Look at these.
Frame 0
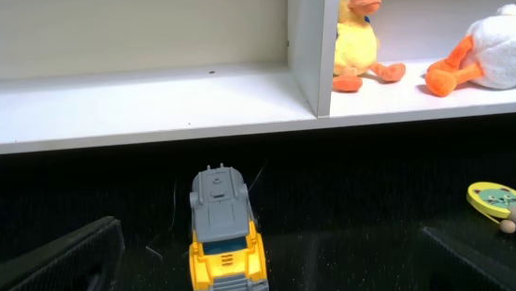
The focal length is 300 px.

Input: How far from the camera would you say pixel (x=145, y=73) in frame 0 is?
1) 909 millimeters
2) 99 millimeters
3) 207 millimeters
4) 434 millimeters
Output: 4)
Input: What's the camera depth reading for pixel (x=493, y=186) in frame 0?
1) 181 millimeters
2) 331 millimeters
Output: 2)
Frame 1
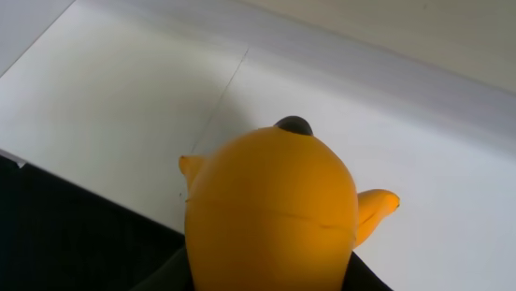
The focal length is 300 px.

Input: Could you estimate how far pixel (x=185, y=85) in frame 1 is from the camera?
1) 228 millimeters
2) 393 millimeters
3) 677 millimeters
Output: 1)
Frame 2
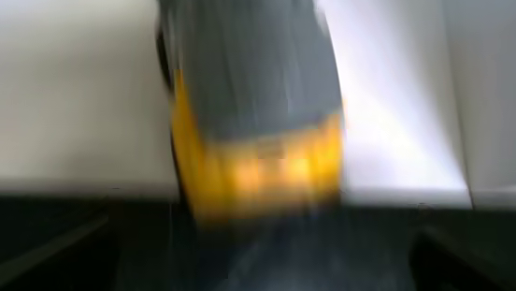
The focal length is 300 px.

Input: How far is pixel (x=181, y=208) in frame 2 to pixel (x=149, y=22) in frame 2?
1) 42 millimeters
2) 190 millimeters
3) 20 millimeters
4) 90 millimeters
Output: 4)
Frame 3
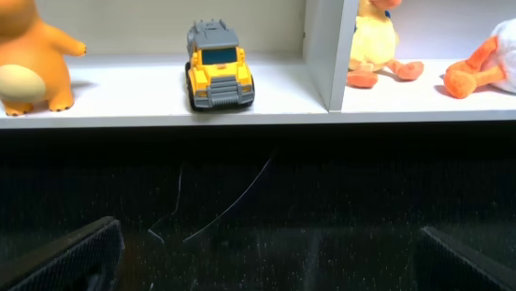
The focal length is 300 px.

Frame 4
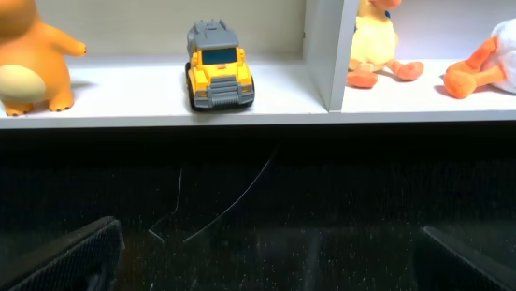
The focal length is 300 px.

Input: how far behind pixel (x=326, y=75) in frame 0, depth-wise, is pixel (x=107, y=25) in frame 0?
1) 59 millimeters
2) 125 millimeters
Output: 2)
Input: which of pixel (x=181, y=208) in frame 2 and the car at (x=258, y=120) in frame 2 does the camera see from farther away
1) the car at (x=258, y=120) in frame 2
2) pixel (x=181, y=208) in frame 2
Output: 2)
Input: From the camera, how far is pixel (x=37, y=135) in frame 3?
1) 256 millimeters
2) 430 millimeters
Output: 2)
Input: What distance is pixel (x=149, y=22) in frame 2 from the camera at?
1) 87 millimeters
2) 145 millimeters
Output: 2)
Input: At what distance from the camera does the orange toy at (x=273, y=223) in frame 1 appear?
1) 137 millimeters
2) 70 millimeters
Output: 2)
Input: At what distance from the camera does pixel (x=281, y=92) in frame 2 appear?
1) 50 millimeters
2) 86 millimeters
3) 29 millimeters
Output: 2)
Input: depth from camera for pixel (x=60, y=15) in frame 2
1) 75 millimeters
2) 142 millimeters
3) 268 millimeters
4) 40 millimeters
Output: 2)
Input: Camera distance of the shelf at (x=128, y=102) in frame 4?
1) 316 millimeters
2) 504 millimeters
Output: 1)
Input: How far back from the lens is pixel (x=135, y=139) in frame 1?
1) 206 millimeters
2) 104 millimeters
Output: 1)
